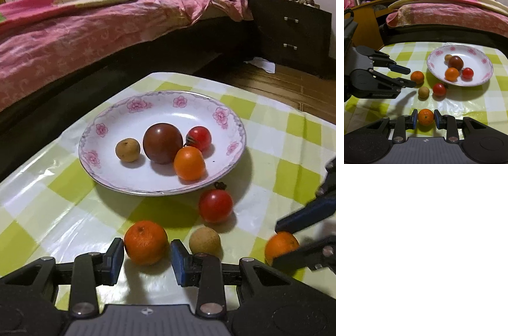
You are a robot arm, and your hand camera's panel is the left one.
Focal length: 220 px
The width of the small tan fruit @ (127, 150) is 27 millimetres.
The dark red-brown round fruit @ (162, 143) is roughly 40 millimetres across.
